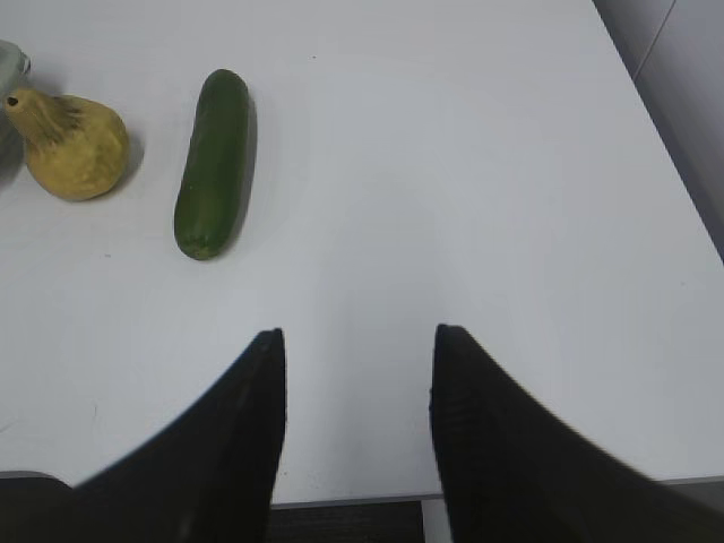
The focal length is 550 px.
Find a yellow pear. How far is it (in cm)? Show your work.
Position in the image: (76, 136)
Opposite edges: (54, 195), (72, 97)
Size in pixels = √((72 − 54)² + (195 − 97)²) = 100 px
Physical size ≈ 7.0 cm
Depth = focal length × physical size ÷ size in pixels = 550 × 7.0 ÷ 100 = 38.5 cm
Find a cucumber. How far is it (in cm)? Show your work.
Position in the image: (209, 203)
Opposite edges: (186, 159), (244, 171)
Size in pixels = √((244 − 186)² + (171 − 159)²) = 59 px
Physical size ≈ 4.1 cm
Depth = focal length × physical size ÷ size in pixels = 550 × 4.1 ÷ 59 = 38.2 cm
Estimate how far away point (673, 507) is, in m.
0.06
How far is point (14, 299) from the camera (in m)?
0.38
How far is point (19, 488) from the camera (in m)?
0.31
